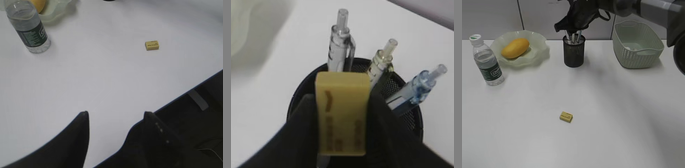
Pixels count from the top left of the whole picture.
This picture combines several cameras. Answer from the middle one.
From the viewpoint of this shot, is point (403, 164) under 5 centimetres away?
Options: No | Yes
No
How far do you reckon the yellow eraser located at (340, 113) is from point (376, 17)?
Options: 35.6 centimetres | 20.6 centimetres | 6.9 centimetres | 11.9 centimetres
20.6 centimetres
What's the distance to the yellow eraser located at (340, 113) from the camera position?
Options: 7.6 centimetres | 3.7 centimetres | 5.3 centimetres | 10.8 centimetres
10.8 centimetres
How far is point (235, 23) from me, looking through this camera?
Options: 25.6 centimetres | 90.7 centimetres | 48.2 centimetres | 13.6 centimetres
25.6 centimetres
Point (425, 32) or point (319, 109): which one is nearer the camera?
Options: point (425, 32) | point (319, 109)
point (319, 109)
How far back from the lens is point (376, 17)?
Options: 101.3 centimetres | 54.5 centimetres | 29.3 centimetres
29.3 centimetres
